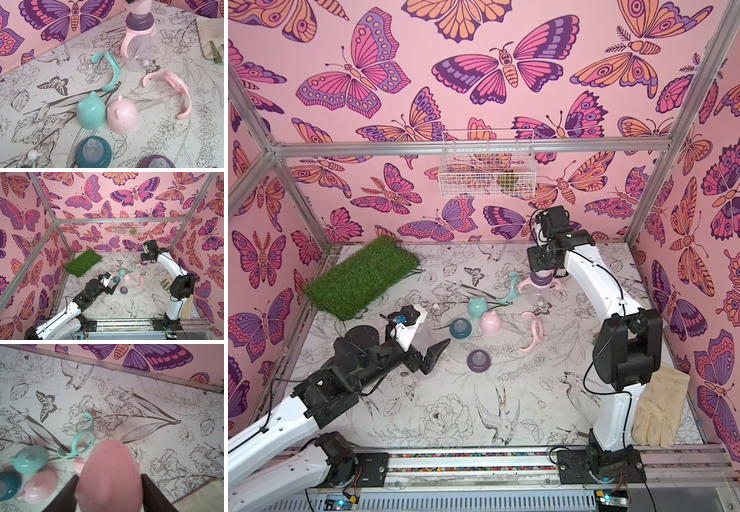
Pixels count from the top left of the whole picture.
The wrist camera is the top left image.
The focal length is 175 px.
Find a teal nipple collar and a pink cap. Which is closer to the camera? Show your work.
Teal nipple collar: at (93, 153), depth ≈ 31.6 cm
Pink cap: at (121, 117), depth ≈ 35.0 cm
Comparison: 31.6 < 35.0
Closer to the camera: teal nipple collar
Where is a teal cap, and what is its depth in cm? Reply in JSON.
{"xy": [91, 112], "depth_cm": 36.1}
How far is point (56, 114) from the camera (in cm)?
41.7
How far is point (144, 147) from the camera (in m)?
0.35
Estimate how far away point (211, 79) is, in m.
0.46
